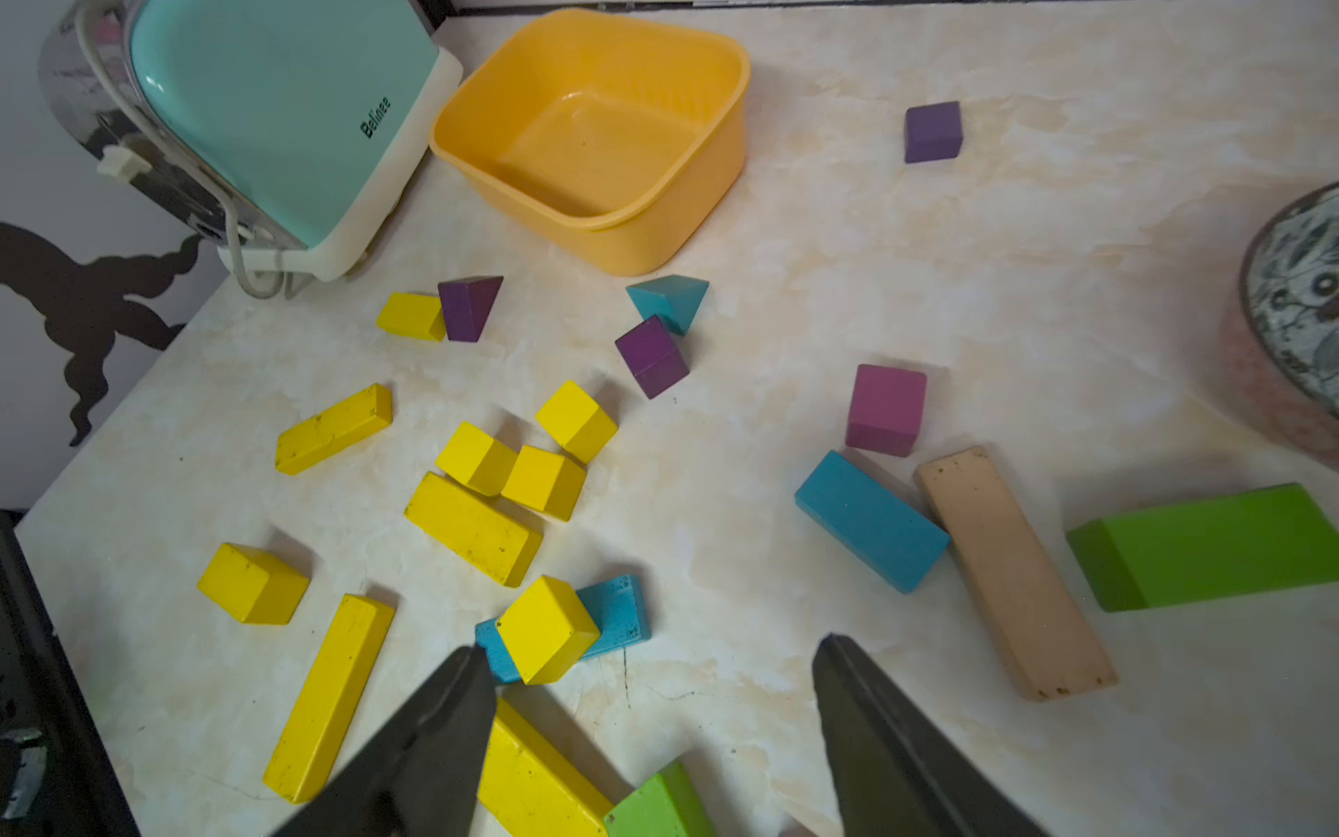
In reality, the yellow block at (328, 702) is 3.1 centimeters wide.
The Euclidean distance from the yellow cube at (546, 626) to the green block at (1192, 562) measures 24.3 centimeters.
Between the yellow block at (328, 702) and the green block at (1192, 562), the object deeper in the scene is the yellow block.
